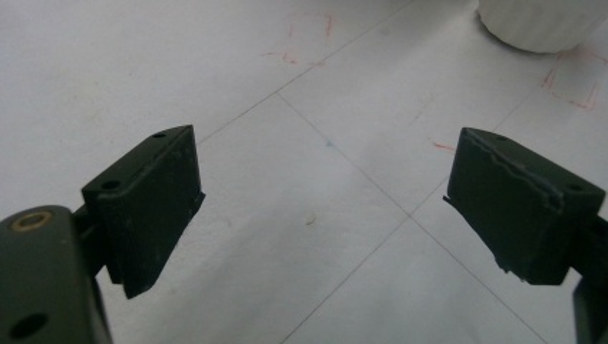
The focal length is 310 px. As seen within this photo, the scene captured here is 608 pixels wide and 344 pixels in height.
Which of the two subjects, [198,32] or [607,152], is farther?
[198,32]

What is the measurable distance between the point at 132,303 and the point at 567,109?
22.4cm

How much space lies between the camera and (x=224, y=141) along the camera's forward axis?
15.2 cm

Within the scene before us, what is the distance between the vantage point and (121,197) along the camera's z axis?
6.3 cm

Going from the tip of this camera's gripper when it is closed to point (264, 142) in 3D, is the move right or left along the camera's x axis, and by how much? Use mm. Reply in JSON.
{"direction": "left", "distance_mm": 24}

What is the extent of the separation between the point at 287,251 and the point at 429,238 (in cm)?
6.0

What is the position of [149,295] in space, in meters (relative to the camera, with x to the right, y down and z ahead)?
(-0.060, 0.048, 0.119)

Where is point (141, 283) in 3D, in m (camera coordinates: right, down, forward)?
(-0.037, 0.025, 0.071)

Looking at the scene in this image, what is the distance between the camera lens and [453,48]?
18.4 centimetres

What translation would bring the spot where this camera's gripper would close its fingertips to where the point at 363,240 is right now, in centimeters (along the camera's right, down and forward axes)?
(2.0, 3.3, 2.3)

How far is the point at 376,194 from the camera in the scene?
141 mm

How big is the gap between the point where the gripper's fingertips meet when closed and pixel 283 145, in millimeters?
47

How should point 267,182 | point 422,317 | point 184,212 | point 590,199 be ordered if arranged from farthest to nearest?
point 267,182 > point 422,317 > point 184,212 > point 590,199

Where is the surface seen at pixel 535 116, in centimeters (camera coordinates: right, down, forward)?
(12.0, -2.9, 16.1)

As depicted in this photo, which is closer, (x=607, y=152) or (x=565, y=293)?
(x=565, y=293)

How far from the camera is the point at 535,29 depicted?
0.536 feet

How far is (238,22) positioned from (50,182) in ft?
0.439

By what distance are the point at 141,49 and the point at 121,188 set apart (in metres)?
0.149

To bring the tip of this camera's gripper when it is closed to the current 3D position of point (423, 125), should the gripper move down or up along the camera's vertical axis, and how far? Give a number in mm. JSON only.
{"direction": "up", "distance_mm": 19}

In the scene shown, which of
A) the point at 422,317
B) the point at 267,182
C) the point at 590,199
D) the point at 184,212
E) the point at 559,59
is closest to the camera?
the point at 590,199

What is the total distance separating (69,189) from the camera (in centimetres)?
14.0

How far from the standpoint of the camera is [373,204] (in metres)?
0.138

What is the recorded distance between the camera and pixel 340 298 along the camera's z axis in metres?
0.120

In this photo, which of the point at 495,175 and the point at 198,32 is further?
the point at 198,32

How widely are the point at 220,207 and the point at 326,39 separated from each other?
118 millimetres

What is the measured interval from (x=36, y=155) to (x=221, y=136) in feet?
0.288

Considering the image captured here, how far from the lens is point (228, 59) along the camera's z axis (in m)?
0.177
